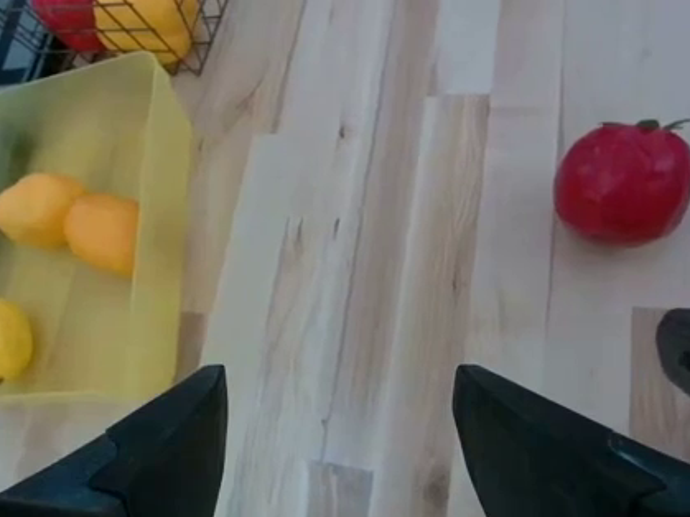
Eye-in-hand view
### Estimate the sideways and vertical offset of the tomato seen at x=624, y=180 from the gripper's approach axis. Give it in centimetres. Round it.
15 cm right, 2 cm up

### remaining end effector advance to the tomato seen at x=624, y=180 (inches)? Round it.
7 in

